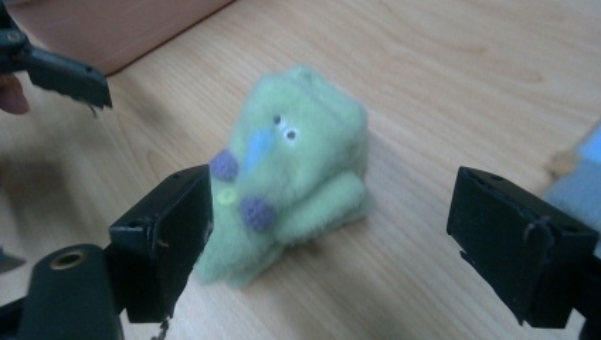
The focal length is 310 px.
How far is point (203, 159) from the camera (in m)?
0.21
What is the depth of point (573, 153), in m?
0.17
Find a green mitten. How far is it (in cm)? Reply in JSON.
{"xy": [287, 170], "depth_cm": 14.5}
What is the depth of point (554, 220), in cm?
6.4
